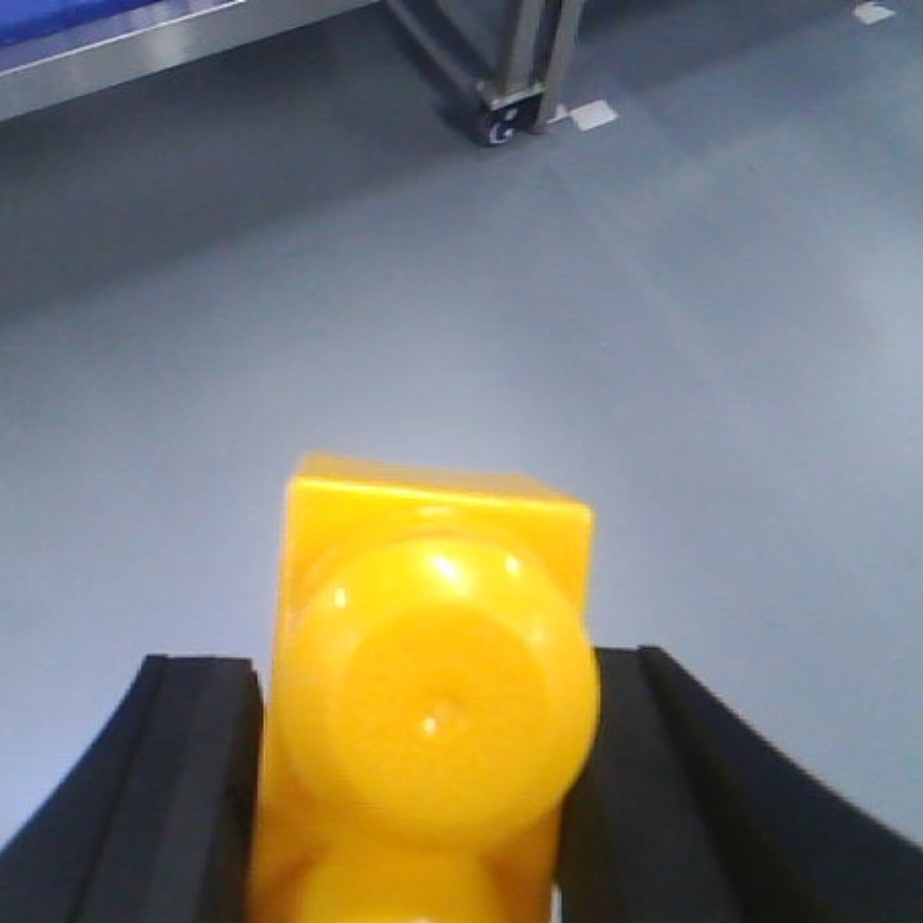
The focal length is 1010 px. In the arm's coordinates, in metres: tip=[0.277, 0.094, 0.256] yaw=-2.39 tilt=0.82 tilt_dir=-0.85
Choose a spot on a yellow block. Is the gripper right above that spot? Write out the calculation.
Yellow block: at (431, 723)
Where the gripper would land: (404, 709)
Error right in the image ≈ 0.001 m
Error up in the image ≈ -0.008 m
Image right, in the arm's axes = (cos(yaw), sin(yaw)) = (cos(-2.39), sin(-2.39)) = (-0.731, -0.683)
Image up, in the arm's axes = (-sin(yaw), cos(yaw)) = (0.683, -0.731)
Move = error right · image right + error up · image up = 0.001 · (-0.731, -0.683) + (-0.008) · (0.683, -0.731) = (-0.006, 0.005) m
New position = tip + move = (0.277, 0.094) + (-0.006, 0.005) = (0.271, 0.099) m
Distance to move = √((-0.006)² + 0.005²) = 0.008 m
Lined up (within 0.02 m)? 0.008 < 0.02, so yes
